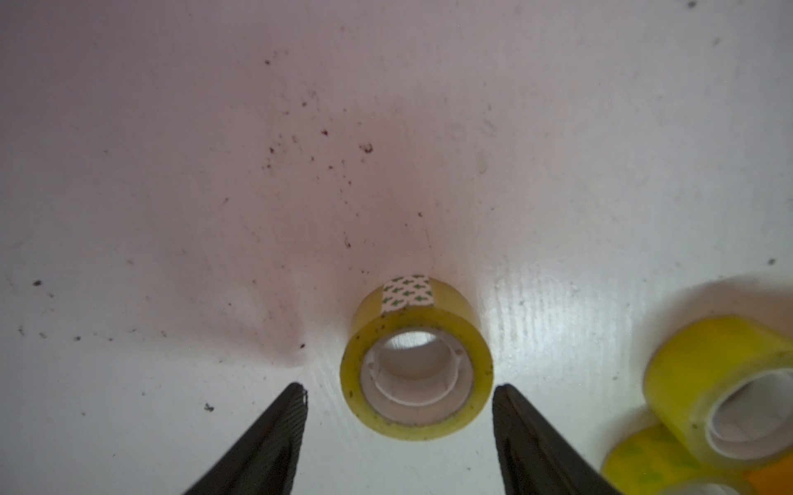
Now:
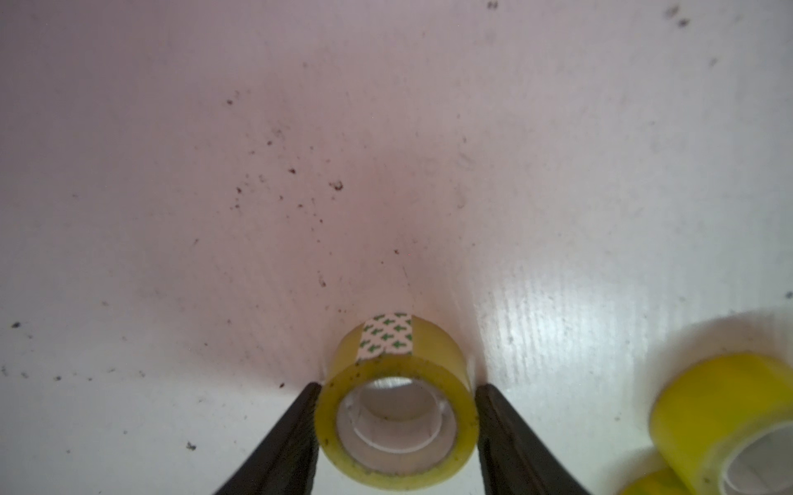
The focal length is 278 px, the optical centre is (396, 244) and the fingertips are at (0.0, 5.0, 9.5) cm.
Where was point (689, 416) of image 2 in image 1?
[681, 372]
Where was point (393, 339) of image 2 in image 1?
[414, 294]
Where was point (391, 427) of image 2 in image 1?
[407, 385]
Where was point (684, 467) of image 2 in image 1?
[674, 417]
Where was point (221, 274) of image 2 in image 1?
[249, 234]
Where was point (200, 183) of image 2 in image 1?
[234, 142]
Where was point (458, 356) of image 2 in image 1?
[474, 314]
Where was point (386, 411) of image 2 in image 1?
[402, 370]
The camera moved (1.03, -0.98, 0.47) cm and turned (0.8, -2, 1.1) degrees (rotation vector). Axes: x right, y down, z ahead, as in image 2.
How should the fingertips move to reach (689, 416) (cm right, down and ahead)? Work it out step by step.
In image 1: (681, 372)
Lens distortion: small
Without the rotation = (681, 372) rotated by (-0.8, 2, -1.1) degrees = (706, 376)
Parallax in y = 376 - 416 = -40 px
Pixels from centre = 376 - 244 = 132 px
Depth = (focal length · move down - pixels from centre · move ahead) / parallax = (278 · (-0.98) - 132 · 0.47) / (-40) = (-272.44 - 62.04) / (-40) = -334.48 / (-40) = 8.4 cm
Right of the camera ≈ 9.0 cm
Down from the camera ≈ 4.9 cm
From the fingertips = (right, down, depth) - fingertips = (9.0, 4.9, 8.4) - (0.0, 5.0, 9.5) = (9.0, -0.1, -1.1) cm
Would the fingertips close on that exact spot? no
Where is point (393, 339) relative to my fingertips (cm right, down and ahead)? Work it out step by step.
In image 1: (414, 294)
Lens distortion: small
Without the rotation = (414, 294) rotated by (-0.8, 2, -1.1) degrees = (425, 298)
Parallax in y = 298 - 339 = -41 px
Pixels from centre = 298 - 244 = 54 px
Depth = (focal length · move down - pixels from centre · move ahead) / parallax = (278 · (-0.98) - 54 · 0.47) / (-41) = (-272.44 - 25.38) / (-41) = -297.82 / (-41) = 7.3 cm
Right of the camera ≈ -0.1 cm
Down from the camera ≈ 2.3 cm
From the fingertips = (right, down, depth) - fingertips = (-0.1, 2.3, 7.3) - (0.0, 5.0, 9.5) = (-0.1, -2.7, -2.2) cm
Would the fingertips close on that exact spot? no
